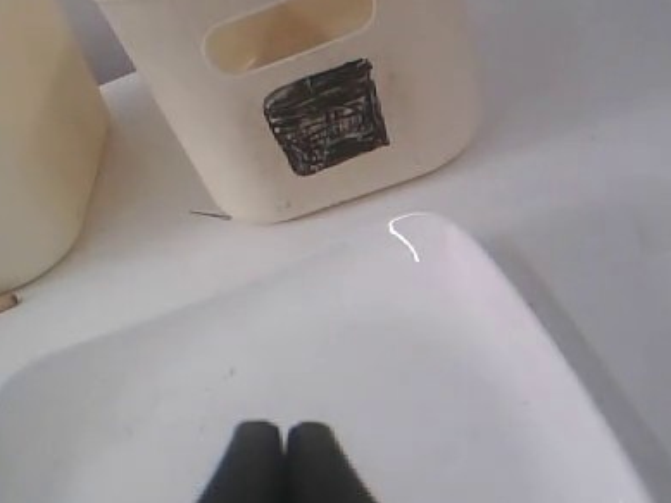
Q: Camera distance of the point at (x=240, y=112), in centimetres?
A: Depth: 40.7 cm.
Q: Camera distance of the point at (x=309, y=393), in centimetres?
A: Depth: 35.9 cm.
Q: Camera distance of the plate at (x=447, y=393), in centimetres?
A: Depth: 33.8 cm.
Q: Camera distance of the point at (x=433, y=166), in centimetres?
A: Depth: 45.2 cm.
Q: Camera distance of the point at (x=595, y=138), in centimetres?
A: Depth: 43.7 cm.
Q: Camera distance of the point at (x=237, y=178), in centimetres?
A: Depth: 44.1 cm.
